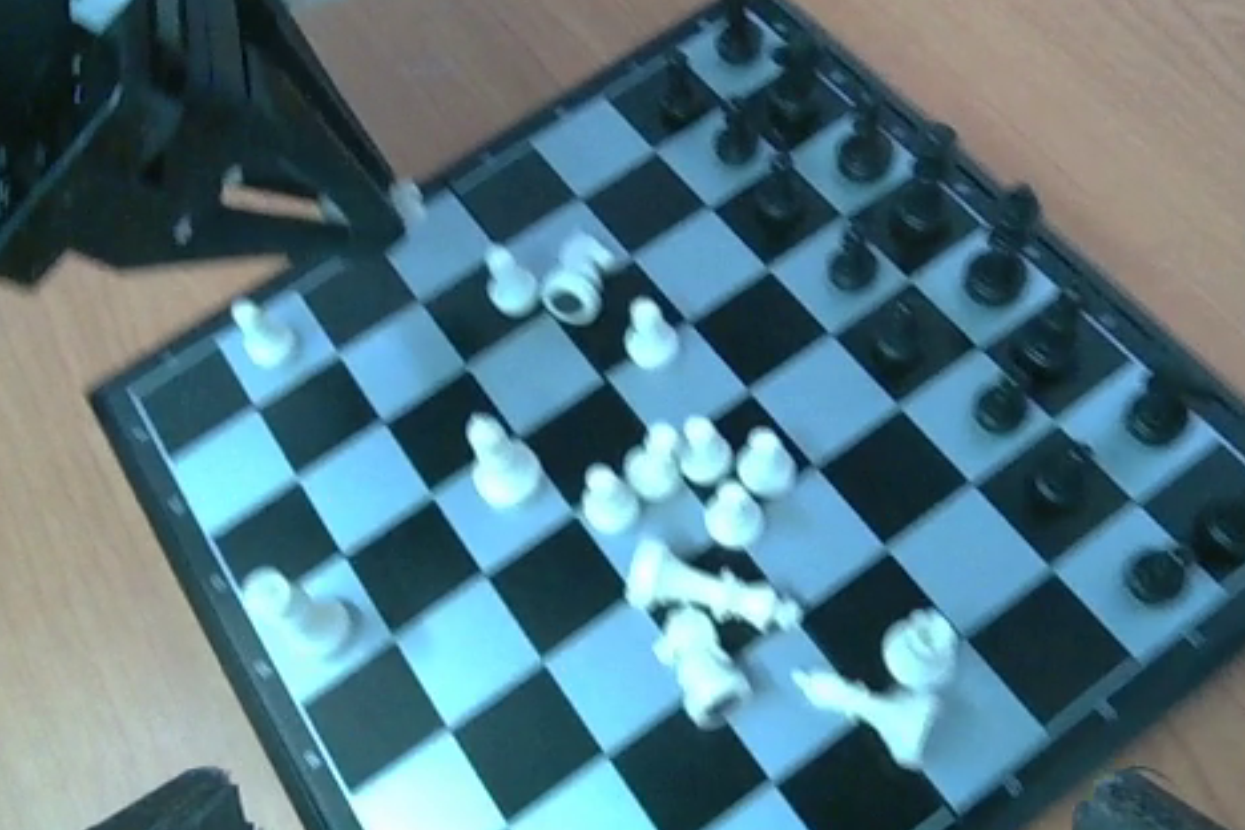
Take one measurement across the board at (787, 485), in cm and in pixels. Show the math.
Real size ≈ 28.2 cm
Edges: (296, 802), (1108, 279)
Size in the image = √((1108 - 296)² + (802 - 279)²) = 966 px
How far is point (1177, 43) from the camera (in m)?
0.372
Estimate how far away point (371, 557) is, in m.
0.310
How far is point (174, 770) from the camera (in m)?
0.308
